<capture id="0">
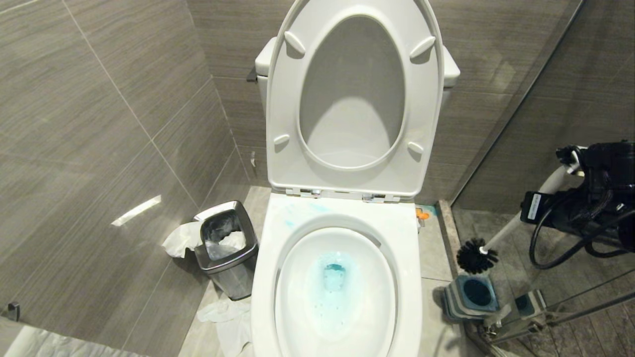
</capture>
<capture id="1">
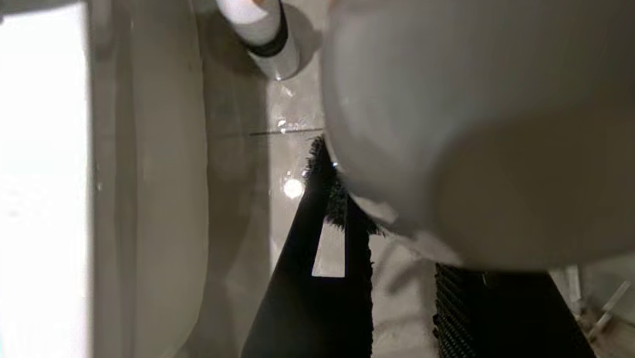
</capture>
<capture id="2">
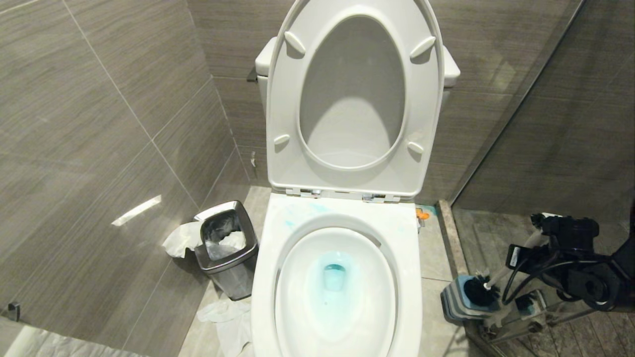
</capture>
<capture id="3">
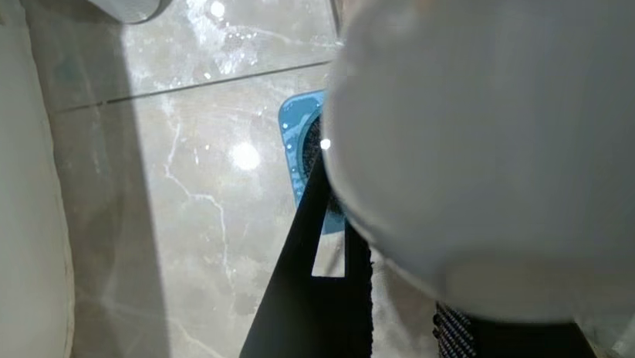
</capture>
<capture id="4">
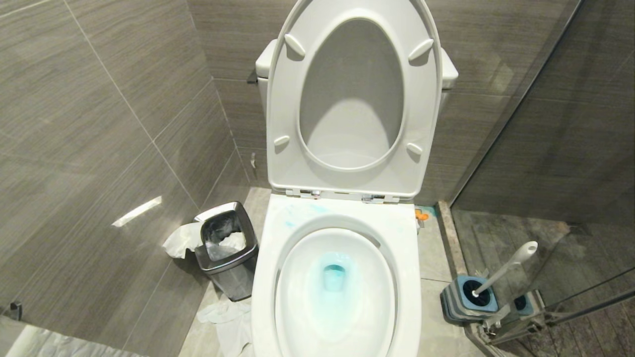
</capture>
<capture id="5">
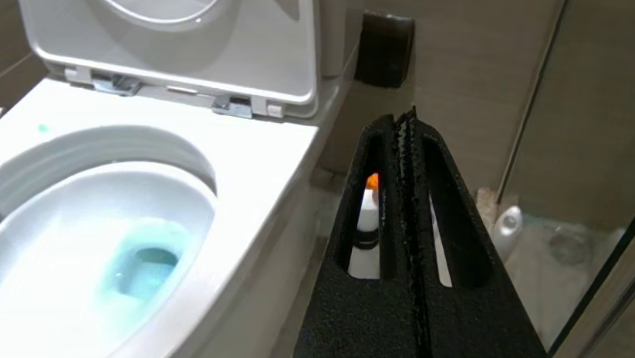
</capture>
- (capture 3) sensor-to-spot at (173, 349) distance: 52.6 centimeters
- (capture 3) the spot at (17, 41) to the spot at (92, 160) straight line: 13.3 centimeters
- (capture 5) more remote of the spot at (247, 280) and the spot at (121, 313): the spot at (121, 313)
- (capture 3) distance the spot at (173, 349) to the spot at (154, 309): 4.6 centimeters
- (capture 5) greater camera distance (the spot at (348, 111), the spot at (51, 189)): the spot at (348, 111)
